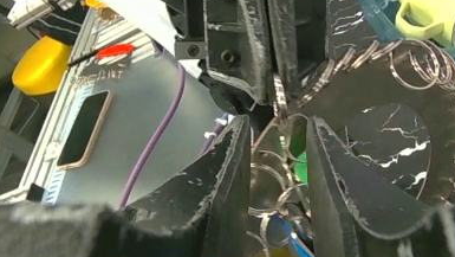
required lateral move for the yellow mug seen at (449, 6):
right
the yellow mug seen at (449, 6) approach-axis distance ahead of gripper:
267 mm
